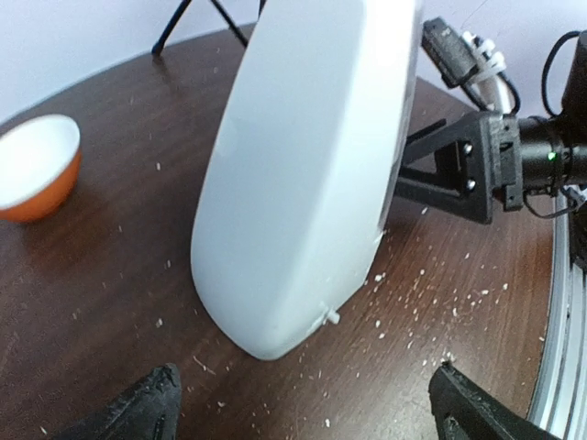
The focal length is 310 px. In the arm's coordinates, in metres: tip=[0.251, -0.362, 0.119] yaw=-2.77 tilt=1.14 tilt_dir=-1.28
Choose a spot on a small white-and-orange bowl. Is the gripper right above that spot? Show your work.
Small white-and-orange bowl: pixel (39, 150)
Spot straight below the gripper: (281, 415)
Gap right in the picture: about -0.257 m
Gap up in the picture: about 0.182 m
Picture right, in the arm's axes = (cos(yaw), sin(yaw)) = (cos(-2.77), sin(-2.77)) = (-0.932, -0.363)
Picture up, in the arm's axes = (-sin(yaw), cos(yaw)) = (0.363, -0.932)
Move = gap right * picture right + gap up * picture up = -0.257 * (-0.932, -0.363) + 0.182 * (0.363, -0.932) = (0.306, -0.076) m
Target = tip + move = (0.251, -0.362) + (0.306, -0.076) = (0.557, -0.438) m
Distance to move = sqrt(0.306^2 + (-0.076)^2) = 0.315 m
Lined up (within 0.02 m)? 0.315 >= 0.02, so no
